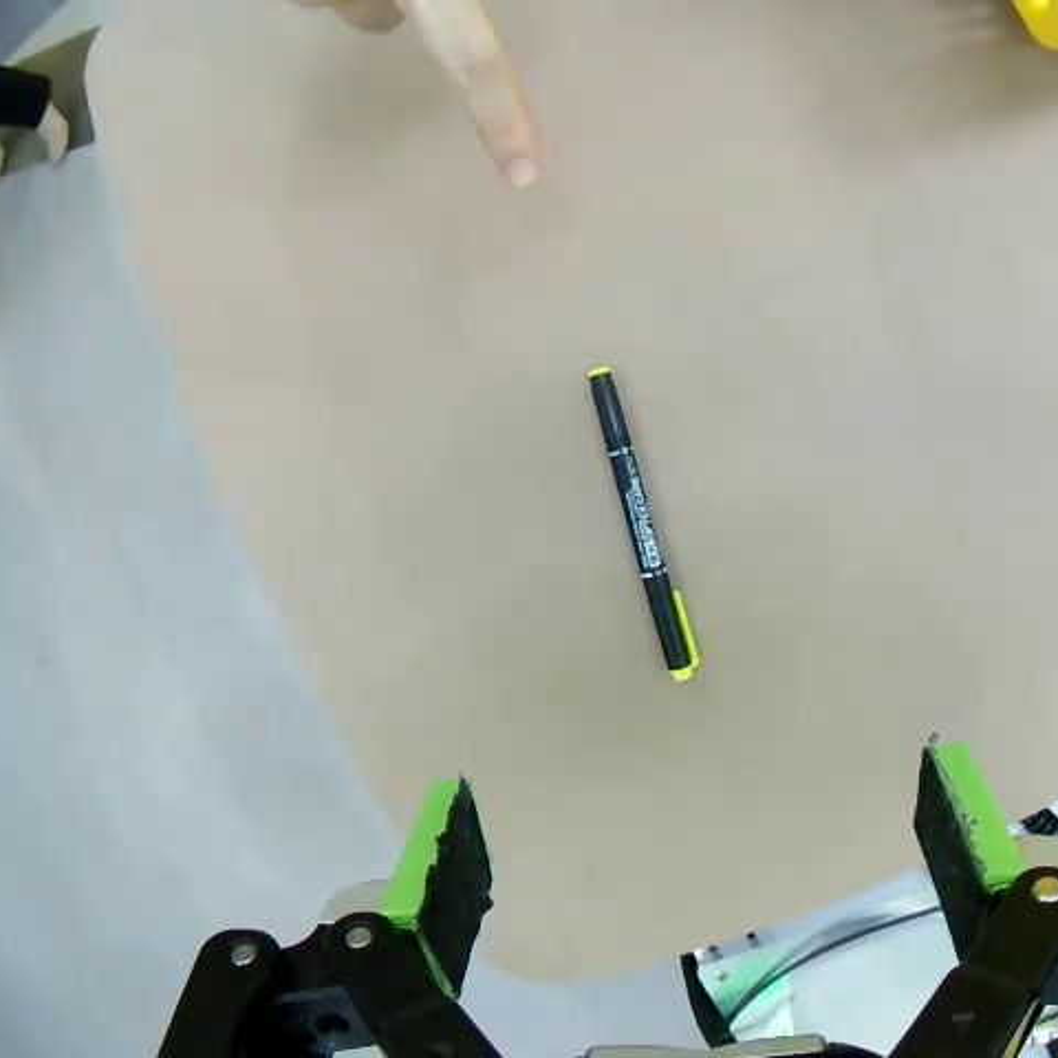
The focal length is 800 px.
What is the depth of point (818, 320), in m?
0.312
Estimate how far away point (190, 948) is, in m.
1.464
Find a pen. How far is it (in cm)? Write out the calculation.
Position in the image: (644, 523)
Opposite edges: (599, 368), (687, 678)
Apparent size = √((687 − 599)² + (678 − 368)²) = 322 px
Physical size ≈ 13.3 cm
Depth = focal length × physical size ÷ apparent size = 800 × 13.3 ÷ 322 = 33.0 cm
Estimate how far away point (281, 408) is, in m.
0.334
